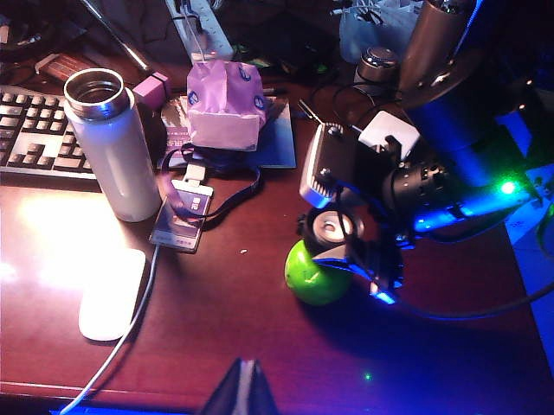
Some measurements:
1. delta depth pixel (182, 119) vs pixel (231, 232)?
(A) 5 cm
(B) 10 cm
B
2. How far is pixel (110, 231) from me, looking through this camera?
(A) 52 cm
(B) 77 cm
A
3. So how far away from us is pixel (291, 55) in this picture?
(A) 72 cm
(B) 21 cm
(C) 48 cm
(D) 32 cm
A
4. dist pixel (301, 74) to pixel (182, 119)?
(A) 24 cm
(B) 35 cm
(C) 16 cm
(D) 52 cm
A
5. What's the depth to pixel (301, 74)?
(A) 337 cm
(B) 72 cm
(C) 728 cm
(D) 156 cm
B
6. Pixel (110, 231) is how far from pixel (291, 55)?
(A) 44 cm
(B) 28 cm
A
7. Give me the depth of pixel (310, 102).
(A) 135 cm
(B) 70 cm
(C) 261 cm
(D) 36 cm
B
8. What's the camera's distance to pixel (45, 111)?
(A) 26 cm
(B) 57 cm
B
